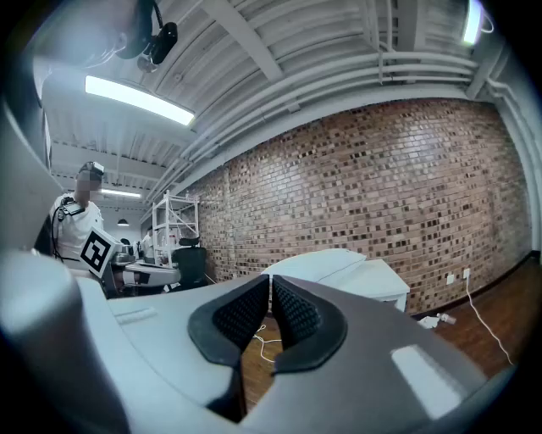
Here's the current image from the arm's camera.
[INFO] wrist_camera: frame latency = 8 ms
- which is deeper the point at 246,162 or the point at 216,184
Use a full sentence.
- Of the point at 246,162 and the point at 216,184, the more distant from the viewpoint is the point at 216,184.
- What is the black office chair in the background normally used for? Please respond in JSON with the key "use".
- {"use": "sitting"}
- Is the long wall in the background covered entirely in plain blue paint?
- No, the wall is made of brick.
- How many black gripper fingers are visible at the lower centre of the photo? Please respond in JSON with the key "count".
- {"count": 2}
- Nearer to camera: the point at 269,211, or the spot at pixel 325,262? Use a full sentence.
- Between the point at 269,211 and the spot at pixel 325,262, the one more in the foreground is the spot at pixel 325,262.
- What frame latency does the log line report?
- The log line reports a frame latency of 8 ms.
